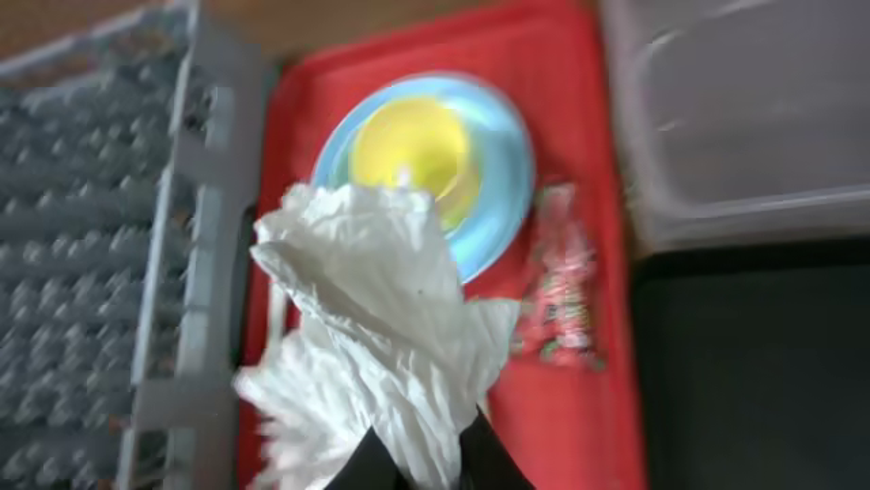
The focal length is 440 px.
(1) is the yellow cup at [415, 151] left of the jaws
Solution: yes
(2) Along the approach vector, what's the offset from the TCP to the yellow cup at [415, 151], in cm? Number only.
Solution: 20.3
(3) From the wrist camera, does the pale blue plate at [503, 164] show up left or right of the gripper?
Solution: right
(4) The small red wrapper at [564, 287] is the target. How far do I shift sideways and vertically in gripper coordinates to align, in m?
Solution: right: 0.089, down: 0.079
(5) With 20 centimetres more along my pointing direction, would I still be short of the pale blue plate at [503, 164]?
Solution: yes
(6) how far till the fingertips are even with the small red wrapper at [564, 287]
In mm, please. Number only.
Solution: 186
